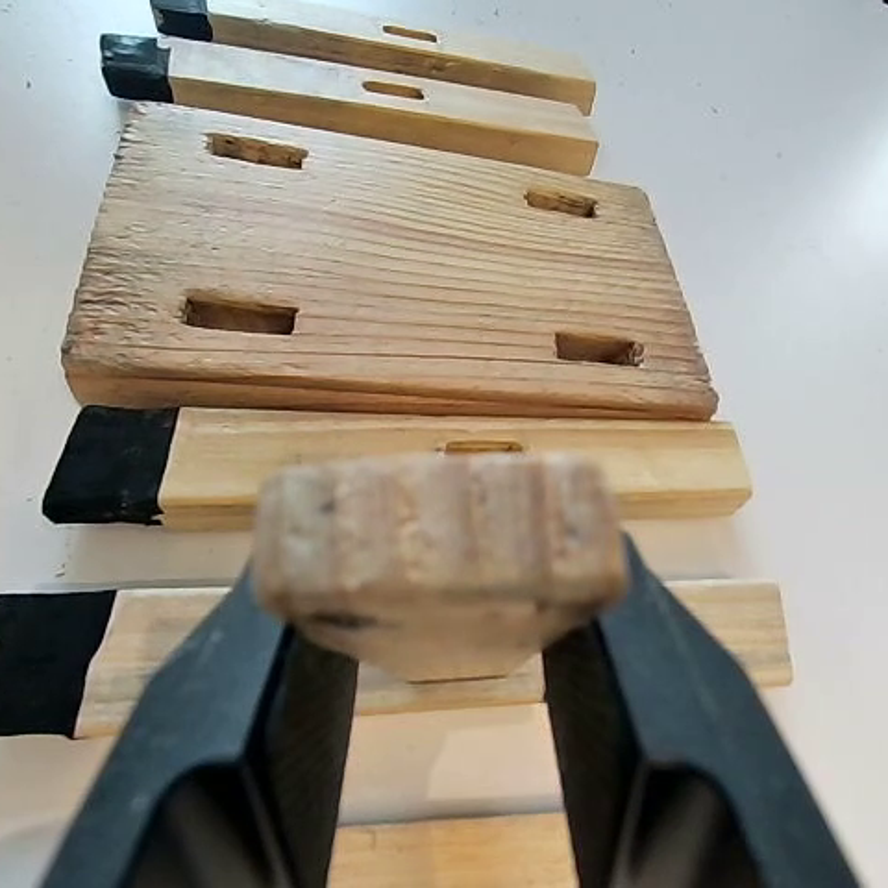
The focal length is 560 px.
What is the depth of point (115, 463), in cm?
14.6
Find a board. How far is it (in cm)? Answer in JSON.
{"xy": [276, 263], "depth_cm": 17.6}
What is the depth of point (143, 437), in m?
0.150
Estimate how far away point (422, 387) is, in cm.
16.8
